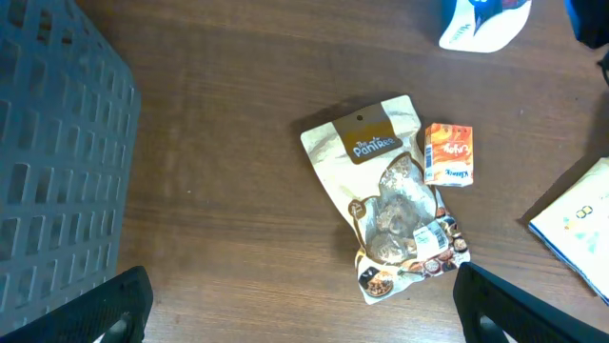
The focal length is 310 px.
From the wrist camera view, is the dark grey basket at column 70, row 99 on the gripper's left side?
yes
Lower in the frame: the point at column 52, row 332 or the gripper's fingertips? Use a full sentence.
In the frame, the point at column 52, row 332 appears lower than the gripper's fingertips.
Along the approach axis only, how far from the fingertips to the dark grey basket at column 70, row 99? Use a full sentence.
Along where the gripper points, the separation between its tips and the dark grey basket at column 70, row 99 is 184 millimetres.
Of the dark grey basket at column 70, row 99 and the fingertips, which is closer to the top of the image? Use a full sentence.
The dark grey basket at column 70, row 99 is nearer the top of the image than the fingertips.
